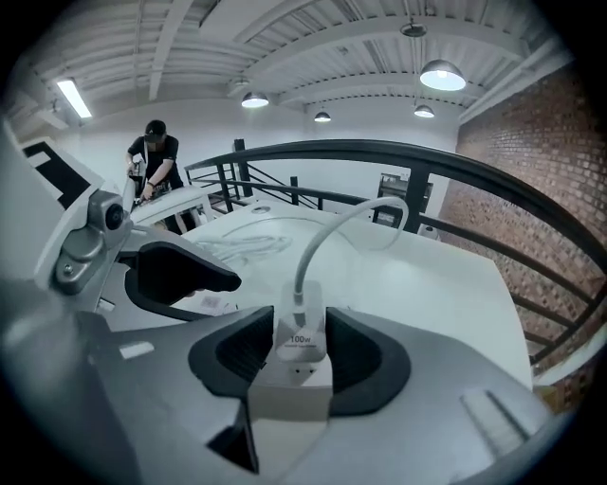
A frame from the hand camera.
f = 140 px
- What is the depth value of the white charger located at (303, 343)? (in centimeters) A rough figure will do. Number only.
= 9
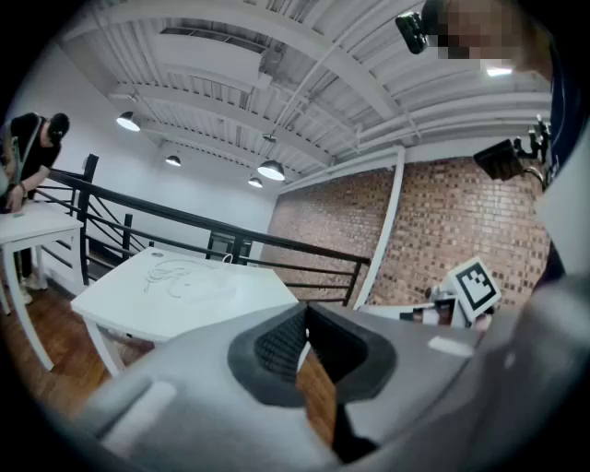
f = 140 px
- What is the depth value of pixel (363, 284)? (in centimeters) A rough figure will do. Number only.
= 165
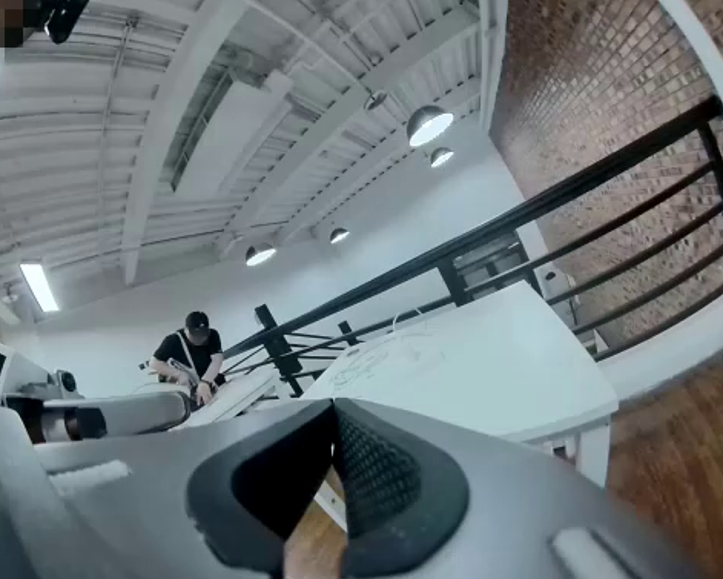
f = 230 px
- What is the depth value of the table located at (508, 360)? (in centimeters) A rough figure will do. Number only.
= 41
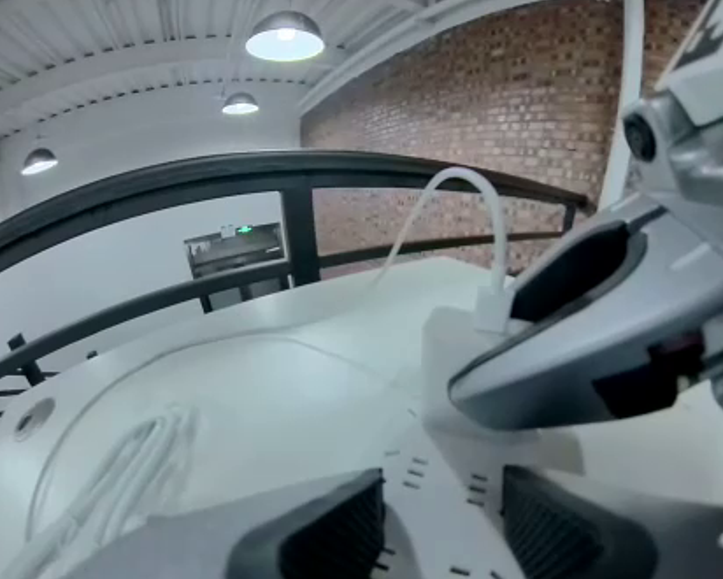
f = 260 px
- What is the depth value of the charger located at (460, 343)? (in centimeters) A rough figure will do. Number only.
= 9
